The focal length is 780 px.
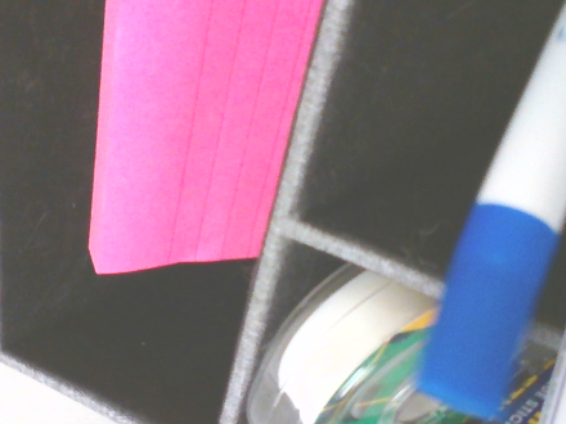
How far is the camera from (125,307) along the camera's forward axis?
240 mm

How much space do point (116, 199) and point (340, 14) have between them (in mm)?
92

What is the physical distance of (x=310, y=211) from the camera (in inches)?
6.17

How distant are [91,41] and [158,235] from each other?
0.057 meters

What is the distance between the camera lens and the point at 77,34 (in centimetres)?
17.8

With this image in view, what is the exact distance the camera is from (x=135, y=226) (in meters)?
0.209

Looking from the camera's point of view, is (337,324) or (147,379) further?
(147,379)

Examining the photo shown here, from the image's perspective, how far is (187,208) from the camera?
8.39 inches

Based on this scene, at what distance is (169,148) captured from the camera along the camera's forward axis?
198 millimetres

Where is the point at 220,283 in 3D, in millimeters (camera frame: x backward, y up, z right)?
(-259, -24, -21)

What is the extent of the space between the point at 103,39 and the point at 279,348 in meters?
0.083

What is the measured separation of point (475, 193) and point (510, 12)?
0.129 ft

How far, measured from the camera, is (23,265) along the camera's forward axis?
8.03 inches

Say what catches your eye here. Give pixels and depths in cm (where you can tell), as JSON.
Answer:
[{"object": "tape dispenser", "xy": [362, 386], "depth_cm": 16.5}, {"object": "marker", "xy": [524, 195]}]

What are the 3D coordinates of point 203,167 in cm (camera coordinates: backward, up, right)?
(-20.7, 1.2, -2.1)

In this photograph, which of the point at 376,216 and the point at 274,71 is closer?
the point at 376,216

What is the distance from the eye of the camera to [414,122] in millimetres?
168

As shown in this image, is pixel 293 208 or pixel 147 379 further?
pixel 147 379
